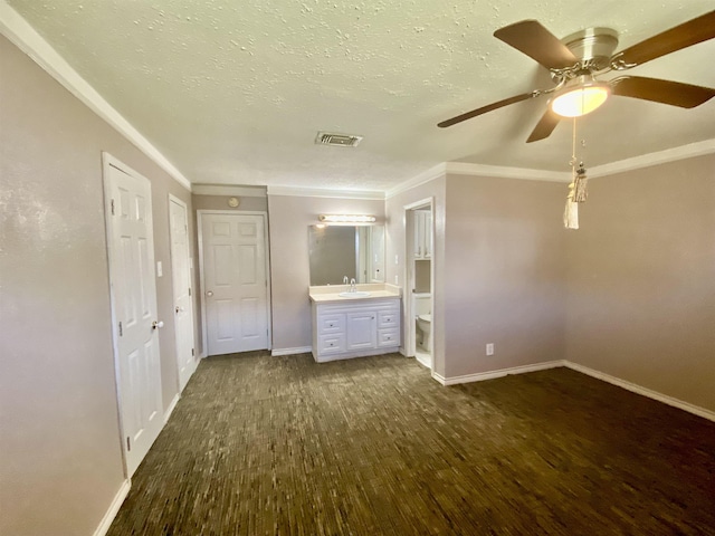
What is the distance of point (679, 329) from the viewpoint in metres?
2.72

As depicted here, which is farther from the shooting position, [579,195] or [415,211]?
[415,211]

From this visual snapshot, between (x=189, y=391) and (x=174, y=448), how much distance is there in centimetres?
100

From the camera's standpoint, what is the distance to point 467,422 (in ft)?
8.35

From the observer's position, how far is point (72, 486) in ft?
4.45

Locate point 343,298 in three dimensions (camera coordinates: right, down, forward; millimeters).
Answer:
(-188, 413, 3979)

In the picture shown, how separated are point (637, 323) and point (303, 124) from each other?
3.71m

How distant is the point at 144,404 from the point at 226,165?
2263 mm

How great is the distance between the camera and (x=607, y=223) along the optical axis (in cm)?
327

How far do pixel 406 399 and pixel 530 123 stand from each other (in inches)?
102

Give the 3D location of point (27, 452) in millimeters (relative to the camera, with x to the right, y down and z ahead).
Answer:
(-1232, 690, 1104)

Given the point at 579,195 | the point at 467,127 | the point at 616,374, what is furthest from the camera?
the point at 616,374

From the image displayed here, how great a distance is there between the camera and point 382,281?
4.71 metres

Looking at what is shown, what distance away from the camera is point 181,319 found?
331cm

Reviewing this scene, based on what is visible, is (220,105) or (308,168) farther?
(308,168)

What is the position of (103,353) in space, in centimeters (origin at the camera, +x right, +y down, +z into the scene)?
(-143, 48, 166)

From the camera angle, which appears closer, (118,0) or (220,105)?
(118,0)

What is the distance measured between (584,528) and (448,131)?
8.27 feet

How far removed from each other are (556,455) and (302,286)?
331cm

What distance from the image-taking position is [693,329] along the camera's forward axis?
8.66 ft

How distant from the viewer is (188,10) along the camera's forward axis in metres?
1.07

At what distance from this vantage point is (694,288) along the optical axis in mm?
2637

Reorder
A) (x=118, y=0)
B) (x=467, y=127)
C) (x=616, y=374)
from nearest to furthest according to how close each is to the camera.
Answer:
(x=118, y=0) → (x=467, y=127) → (x=616, y=374)
